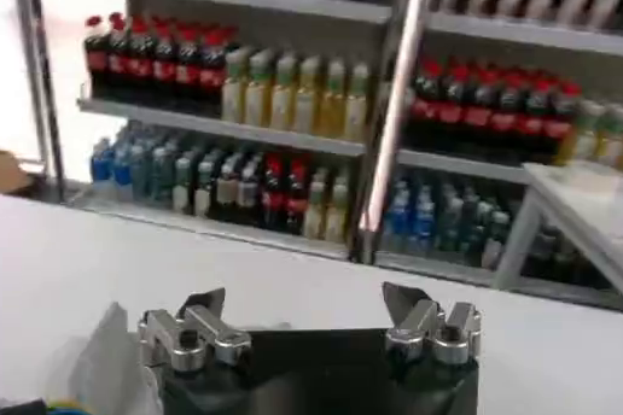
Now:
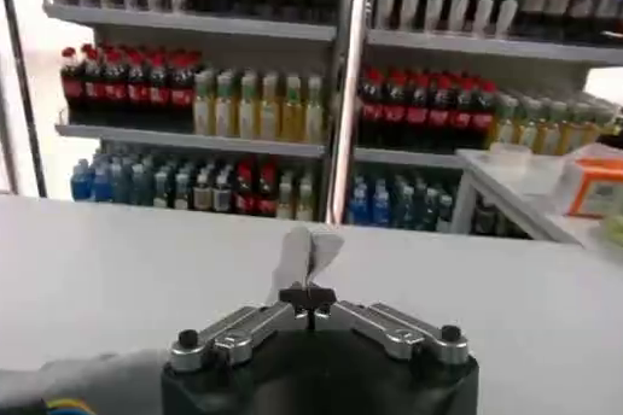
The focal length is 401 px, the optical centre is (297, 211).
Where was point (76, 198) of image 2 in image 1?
[95, 179]
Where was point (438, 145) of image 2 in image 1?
[500, 154]
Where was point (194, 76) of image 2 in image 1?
[226, 56]
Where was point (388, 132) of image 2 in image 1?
[441, 134]
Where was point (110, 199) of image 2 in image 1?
[130, 183]
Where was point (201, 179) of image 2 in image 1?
[225, 169]
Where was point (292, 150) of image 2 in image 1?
[328, 146]
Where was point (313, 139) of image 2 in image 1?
[353, 135]
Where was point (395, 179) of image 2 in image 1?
[443, 188]
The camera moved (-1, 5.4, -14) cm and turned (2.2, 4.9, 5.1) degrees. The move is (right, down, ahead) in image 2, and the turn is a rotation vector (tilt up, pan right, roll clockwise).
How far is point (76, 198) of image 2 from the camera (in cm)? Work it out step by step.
Same point in image 1: (95, 179)
Lens distortion: small
Corrected for the turn = (95, 179) rotated by (-2.2, -4.9, -5.1) degrees = (49, 214)
Disparity in x = 49 - 76 = -27 px
Pixels from centre = 49 - 297 = -248 px
Depth = (focal length × move right - pixels from centre × move ahead) / disparity = (401 × (-1) - (-248) × (-14)) / (-27) = (-401 - 3472) / (-27) = -3873 / (-27) = 143.4 cm
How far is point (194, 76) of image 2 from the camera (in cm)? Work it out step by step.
Same point in image 1: (226, 56)
Lens distortion: small
Corrected for the turn = (226, 56) rotated by (-2.2, -4.9, -5.1) degrees = (178, 79)
Disparity in x = 178 - 194 = -16 px
Pixels from centre = 178 - 297 = -119 px
Depth = (focal length × move right - pixels from centre × move ahead) / disparity = (401 × (-1) - (-119) × (-14)) / (-16) = (-401 - 1666) / (-16) = -2067 / (-16) = 129.2 cm
